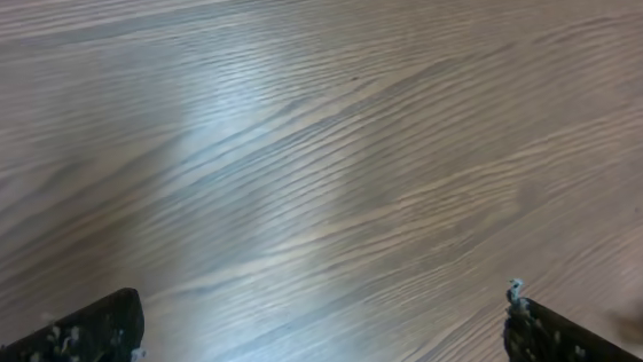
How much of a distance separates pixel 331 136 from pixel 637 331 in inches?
22.08

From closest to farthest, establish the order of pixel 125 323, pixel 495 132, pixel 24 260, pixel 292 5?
1. pixel 125 323
2. pixel 24 260
3. pixel 292 5
4. pixel 495 132

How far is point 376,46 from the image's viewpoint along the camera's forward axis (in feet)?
1.189

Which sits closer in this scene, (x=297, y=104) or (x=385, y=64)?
(x=297, y=104)

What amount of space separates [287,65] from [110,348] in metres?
0.288

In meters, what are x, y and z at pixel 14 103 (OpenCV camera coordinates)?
(-0.219, -0.055, 0.268)

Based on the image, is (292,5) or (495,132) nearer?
(292,5)

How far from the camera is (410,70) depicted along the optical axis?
37.7cm

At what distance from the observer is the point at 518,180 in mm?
437

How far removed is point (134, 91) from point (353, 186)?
0.205 meters

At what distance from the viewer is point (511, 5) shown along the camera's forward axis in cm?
41.7

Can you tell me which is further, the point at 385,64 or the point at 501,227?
the point at 501,227

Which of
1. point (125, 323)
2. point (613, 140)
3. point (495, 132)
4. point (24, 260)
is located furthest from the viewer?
point (613, 140)

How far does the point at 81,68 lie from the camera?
280 millimetres

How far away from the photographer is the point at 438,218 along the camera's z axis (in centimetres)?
40.0

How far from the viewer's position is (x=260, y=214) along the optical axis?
0.333 meters

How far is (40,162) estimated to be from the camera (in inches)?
10.81

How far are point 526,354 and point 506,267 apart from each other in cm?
39.8

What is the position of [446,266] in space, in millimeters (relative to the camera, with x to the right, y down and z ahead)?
(138, 94, 407)

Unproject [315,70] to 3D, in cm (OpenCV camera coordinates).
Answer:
(-0.5, -10.2, 34.2)

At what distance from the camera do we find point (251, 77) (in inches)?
12.73

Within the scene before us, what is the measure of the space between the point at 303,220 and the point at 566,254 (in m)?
0.364

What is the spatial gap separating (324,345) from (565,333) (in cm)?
32.1
